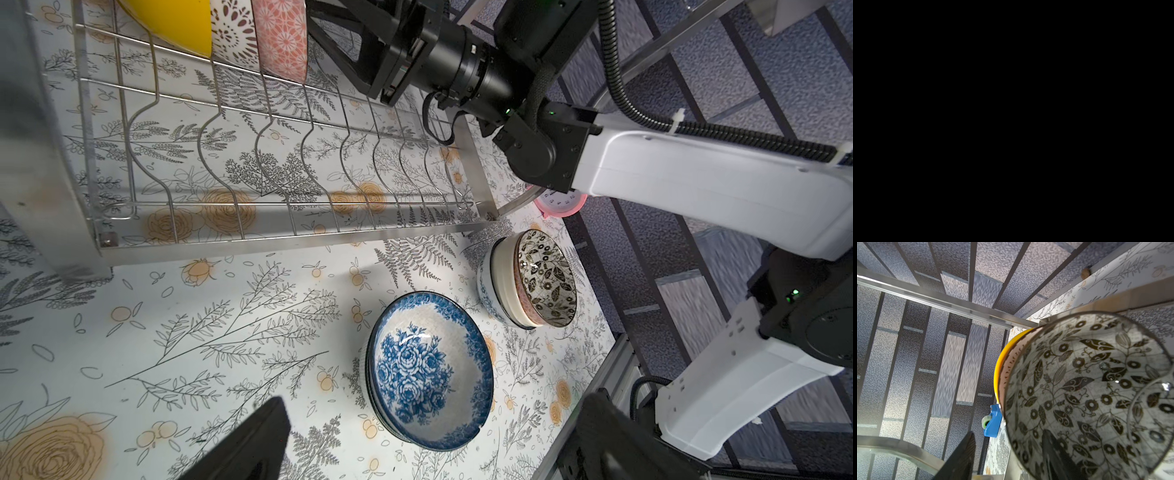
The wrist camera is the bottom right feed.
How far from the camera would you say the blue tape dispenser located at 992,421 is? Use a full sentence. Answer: The camera sees the blue tape dispenser located at 992,421 at a depth of 0.501 meters.
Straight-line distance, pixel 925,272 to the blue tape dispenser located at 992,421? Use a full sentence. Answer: The 3D distance between pixel 925,272 and the blue tape dispenser located at 992,421 comes to 0.515 meters.
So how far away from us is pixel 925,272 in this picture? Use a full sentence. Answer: The estimated depth of pixel 925,272 from the camera is 0.393 meters.
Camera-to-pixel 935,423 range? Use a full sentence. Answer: In this image, the depth of pixel 935,423 is roughly 0.573 meters.
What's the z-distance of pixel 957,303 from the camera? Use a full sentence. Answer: From the viewpoint of this photo, pixel 957,303 is 0.176 meters away.
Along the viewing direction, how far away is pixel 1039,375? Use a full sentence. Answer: The camera sees pixel 1039,375 at a depth of 0.132 meters.
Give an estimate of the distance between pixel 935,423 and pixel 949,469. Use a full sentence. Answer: A straight line from pixel 935,423 to pixel 949,469 would be 0.646 meters long.
